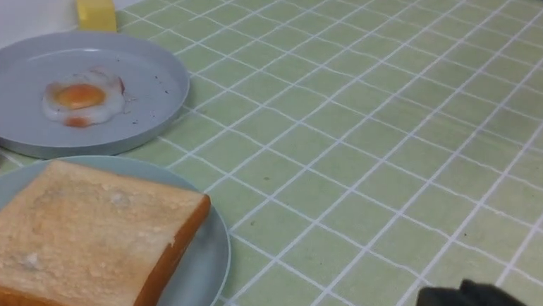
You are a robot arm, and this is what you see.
Out of the spot at (233, 166) and the spot at (423, 42), closest to the camera is the spot at (233, 166).
Out of the spot at (297, 3) and the spot at (192, 169), closest to the camera is the spot at (192, 169).
Out of the spot at (522, 14) and the spot at (326, 123), closest to the camera is the spot at (326, 123).
The range from the camera to the spot at (204, 25) is 68.2 centimeters.
